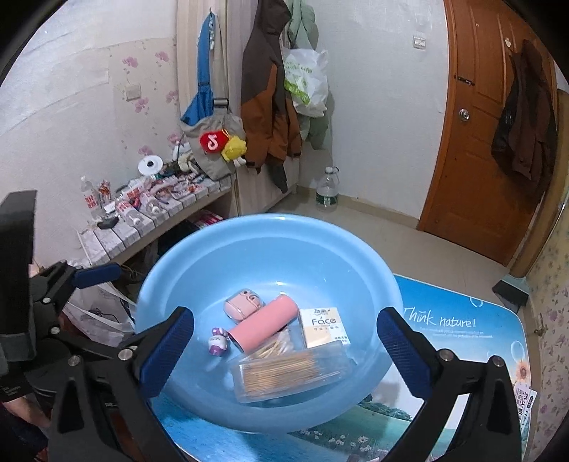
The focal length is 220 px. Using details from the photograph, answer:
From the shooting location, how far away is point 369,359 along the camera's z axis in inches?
5.65

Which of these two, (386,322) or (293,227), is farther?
(293,227)

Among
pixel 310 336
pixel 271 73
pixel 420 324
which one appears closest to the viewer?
pixel 310 336

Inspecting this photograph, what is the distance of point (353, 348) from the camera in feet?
0.65

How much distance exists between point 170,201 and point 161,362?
2.967 ft

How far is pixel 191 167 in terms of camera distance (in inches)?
39.39

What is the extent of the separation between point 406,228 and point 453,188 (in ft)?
1.55

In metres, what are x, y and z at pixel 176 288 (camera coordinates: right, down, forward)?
(-0.125, 0.051, 0.226)

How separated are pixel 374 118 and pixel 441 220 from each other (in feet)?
2.77

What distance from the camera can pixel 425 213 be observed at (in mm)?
1301

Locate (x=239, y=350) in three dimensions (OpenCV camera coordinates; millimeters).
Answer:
(-54, 125, 229)

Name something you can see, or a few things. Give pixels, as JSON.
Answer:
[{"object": "table", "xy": [463, 337]}, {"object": "clear box", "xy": [292, 373]}]

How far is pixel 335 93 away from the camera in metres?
1.18

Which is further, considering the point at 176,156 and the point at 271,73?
the point at 176,156

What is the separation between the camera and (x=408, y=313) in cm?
27.2

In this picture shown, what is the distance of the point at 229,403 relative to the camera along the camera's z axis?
11.8 cm

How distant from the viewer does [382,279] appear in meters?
0.21

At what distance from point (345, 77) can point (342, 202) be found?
3.092ft
